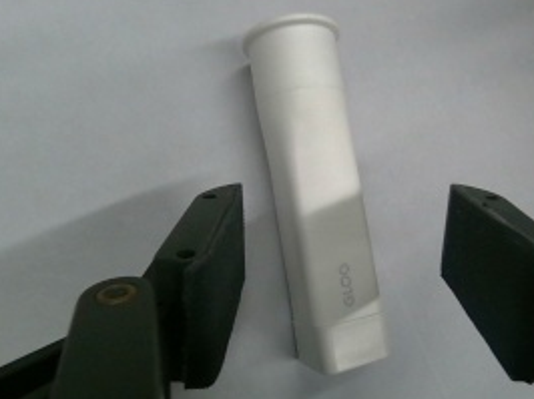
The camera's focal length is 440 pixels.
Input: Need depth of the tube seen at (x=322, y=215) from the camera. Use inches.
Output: The camera is 4.3 in from the tube seen at (x=322, y=215).
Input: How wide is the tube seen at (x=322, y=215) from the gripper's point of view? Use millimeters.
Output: It's about 23 mm across.
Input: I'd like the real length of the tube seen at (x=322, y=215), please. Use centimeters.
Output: Approximately 9.0 cm.
